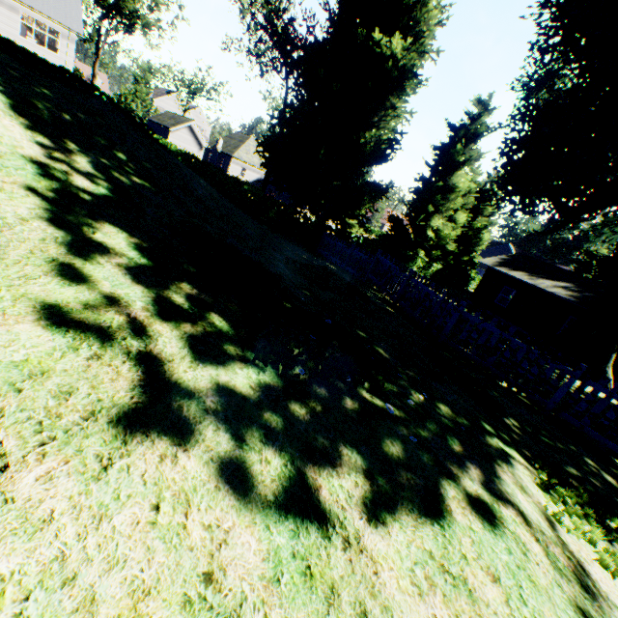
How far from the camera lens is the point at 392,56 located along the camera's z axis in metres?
23.3

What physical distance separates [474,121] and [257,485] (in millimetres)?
34405

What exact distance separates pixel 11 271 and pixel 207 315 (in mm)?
1221

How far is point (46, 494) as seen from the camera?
3.43 feet

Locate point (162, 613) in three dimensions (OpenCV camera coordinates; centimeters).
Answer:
(-46, 95, 96)

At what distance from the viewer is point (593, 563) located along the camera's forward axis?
2.44m

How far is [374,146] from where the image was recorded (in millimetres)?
26953

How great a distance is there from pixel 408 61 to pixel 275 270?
28.0 meters

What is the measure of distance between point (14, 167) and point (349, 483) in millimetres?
3884

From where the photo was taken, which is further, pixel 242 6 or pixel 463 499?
pixel 242 6

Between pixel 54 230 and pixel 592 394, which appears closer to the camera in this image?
pixel 54 230

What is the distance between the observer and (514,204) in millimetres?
24453

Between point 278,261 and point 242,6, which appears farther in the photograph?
point 242,6

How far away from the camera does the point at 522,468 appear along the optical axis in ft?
10.6

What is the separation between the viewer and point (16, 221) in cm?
227

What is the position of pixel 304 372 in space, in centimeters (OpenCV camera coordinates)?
(-3, 50, 246)

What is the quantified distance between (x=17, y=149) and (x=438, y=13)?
3115 cm

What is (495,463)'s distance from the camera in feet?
9.80

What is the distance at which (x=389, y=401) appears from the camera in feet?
9.96

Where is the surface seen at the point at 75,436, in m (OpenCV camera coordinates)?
(-0.94, 0.51, 1.24)

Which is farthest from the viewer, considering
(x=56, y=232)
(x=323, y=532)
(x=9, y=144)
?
(x=9, y=144)

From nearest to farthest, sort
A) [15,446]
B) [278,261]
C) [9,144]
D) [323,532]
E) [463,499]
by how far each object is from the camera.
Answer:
1. [15,446]
2. [323,532]
3. [463,499]
4. [9,144]
5. [278,261]

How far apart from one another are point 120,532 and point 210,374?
3.28 feet
